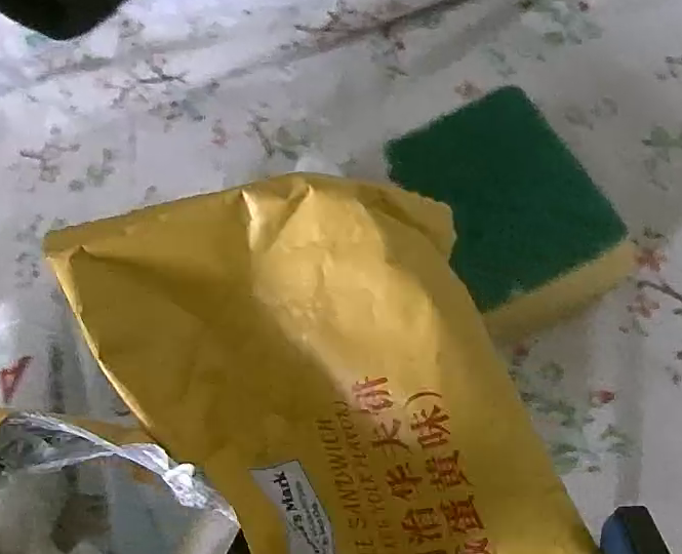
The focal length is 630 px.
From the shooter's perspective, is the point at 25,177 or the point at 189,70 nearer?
the point at 189,70

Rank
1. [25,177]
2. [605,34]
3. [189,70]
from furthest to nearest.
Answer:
[25,177] > [189,70] > [605,34]

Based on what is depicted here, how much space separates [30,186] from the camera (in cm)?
41.0

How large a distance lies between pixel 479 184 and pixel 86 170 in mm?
252

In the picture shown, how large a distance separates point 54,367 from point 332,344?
23.2cm

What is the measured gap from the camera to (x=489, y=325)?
0.724 ft

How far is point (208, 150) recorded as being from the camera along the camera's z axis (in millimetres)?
354

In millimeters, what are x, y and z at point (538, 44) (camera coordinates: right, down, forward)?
(90, -110, 304)

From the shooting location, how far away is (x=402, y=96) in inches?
12.33

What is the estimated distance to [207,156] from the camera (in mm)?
352

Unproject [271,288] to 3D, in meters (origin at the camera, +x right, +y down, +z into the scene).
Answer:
(-0.010, 0.002, 0.098)

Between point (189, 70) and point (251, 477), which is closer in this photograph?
point (251, 477)

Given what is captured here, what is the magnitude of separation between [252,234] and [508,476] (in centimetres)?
5.2

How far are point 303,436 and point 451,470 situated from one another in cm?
2.3

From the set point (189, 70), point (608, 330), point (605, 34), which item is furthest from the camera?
point (189, 70)

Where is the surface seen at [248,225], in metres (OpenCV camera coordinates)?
(-0.014, -0.008, 0.101)

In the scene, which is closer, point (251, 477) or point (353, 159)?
point (251, 477)

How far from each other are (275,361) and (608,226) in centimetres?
15.3

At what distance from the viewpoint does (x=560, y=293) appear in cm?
21.8

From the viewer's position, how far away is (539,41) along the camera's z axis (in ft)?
0.999

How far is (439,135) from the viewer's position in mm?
260

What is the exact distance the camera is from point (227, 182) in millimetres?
336

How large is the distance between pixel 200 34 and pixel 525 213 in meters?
0.213
